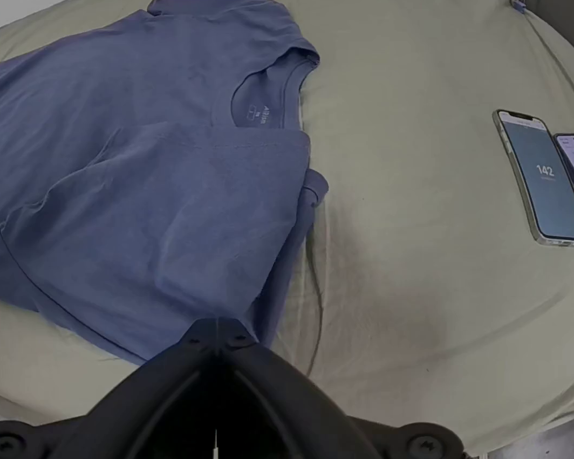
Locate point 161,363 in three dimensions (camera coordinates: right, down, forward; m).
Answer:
(-0.034, 0.040, 0.078)

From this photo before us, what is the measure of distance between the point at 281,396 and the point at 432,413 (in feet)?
0.46

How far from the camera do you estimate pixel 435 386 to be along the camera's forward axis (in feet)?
0.52

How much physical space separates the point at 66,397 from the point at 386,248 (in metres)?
0.23

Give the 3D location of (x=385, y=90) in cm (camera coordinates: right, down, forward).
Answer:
(10.4, -13.3, 28.0)

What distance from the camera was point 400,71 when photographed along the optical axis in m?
0.30

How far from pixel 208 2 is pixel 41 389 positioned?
0.51 meters

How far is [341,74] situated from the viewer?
293 mm

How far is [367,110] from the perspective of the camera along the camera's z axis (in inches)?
10.46

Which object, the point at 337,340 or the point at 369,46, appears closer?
the point at 337,340

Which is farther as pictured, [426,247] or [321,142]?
[321,142]

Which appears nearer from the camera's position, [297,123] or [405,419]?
[405,419]

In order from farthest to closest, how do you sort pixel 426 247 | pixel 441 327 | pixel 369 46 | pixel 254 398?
pixel 369 46 → pixel 426 247 → pixel 441 327 → pixel 254 398

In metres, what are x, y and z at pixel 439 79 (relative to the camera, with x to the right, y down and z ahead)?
(0.177, -0.156, 0.291)

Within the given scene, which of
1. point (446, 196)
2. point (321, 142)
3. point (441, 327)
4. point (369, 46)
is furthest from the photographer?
point (369, 46)

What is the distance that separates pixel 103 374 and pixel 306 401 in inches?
6.00

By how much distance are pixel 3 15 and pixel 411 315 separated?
5.458ft

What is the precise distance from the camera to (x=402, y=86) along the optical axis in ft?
0.93

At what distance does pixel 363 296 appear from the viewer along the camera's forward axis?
0.613 feet

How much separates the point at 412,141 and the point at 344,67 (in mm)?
119

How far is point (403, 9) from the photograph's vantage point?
0.38 m

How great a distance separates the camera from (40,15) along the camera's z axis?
585 mm

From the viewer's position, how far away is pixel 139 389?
65 millimetres
